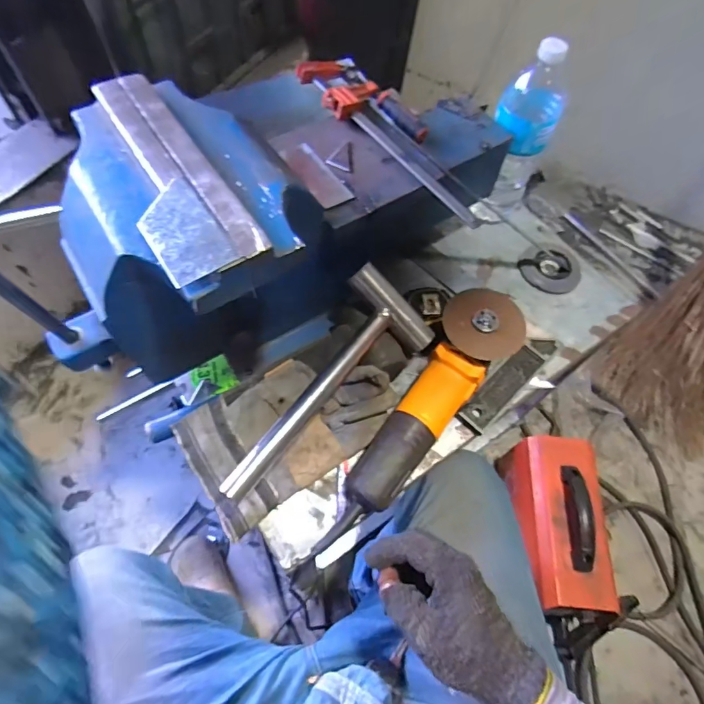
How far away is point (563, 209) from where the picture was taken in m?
1.497

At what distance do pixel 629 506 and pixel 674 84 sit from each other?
1.219 meters

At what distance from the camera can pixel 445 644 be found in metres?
0.345

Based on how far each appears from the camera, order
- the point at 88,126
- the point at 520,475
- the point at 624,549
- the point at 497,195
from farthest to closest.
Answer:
1. the point at 624,549
2. the point at 520,475
3. the point at 497,195
4. the point at 88,126

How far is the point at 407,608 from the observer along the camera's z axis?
0.368m

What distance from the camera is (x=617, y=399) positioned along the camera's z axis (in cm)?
121.5

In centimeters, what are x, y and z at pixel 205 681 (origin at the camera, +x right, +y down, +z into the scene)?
(-14.5, 32.7, 45.8)

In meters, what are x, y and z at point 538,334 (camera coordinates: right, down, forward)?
(0.266, -0.025, 0.658)

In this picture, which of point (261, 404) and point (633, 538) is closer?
point (261, 404)

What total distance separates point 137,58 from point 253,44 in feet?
1.503

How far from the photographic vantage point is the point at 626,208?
4.999 feet

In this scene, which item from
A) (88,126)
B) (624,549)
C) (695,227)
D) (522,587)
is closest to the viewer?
(88,126)

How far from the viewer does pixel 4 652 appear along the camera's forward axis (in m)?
0.228

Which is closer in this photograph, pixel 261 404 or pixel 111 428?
pixel 261 404

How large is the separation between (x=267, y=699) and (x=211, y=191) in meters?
0.479

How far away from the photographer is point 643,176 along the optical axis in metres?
1.521

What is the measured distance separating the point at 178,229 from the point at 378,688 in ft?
1.474

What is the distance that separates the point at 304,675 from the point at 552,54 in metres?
0.731

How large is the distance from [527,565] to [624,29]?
1.582m

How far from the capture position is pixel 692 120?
136.8 centimetres

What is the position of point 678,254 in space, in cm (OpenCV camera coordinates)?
(105.2, -31.6, 149.1)

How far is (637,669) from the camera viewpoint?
0.911 meters
